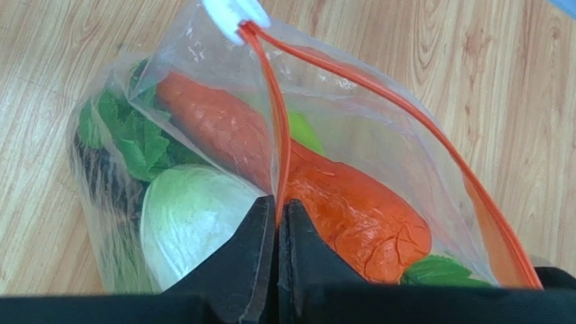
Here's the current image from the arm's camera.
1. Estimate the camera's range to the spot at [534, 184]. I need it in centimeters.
Somewhere near 52.3 centimeters.
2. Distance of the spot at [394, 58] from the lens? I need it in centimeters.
I'd estimate 44.6 centimeters.
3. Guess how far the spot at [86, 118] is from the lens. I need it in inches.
That's 12.2 inches.
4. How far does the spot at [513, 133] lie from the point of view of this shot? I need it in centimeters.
It's roughly 51.3 centimeters from the lens.
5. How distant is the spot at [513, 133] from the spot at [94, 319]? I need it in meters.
It's about 0.544 meters.
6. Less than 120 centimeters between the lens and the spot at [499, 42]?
yes
